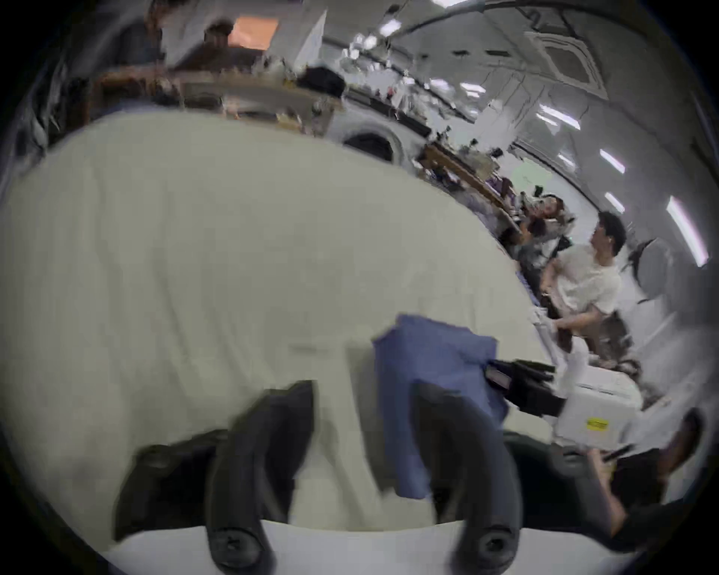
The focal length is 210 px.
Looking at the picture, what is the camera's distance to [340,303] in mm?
226

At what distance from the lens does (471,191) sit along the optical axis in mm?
1461

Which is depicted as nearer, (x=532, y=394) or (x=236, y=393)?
(x=236, y=393)

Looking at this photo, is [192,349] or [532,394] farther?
[532,394]

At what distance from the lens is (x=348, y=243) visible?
30.4 cm

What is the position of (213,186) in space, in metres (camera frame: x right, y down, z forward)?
(-0.219, -0.153, 0.247)

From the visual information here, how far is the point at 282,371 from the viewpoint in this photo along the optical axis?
15.3cm

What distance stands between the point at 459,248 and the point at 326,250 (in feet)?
1.39

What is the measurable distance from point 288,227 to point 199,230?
11.5 cm

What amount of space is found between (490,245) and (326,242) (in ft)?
2.69

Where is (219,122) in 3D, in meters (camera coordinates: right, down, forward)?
(-0.456, -0.538, 0.453)

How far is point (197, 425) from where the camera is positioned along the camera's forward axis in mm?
96

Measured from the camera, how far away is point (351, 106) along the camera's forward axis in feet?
2.76

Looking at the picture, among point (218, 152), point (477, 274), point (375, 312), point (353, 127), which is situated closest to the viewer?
point (375, 312)

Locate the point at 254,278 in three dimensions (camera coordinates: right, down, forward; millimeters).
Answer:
(-103, -10, 193)

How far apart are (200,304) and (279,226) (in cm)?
14.8

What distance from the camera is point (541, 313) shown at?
24.55 inches

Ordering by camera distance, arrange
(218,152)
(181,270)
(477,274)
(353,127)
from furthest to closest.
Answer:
1. (353,127)
2. (477,274)
3. (218,152)
4. (181,270)

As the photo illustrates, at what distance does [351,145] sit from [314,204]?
0.99 meters

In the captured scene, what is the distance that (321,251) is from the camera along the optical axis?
265 millimetres

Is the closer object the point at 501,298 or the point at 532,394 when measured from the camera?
the point at 532,394

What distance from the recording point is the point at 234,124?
48.7 centimetres

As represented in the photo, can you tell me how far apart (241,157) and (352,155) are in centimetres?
48.9
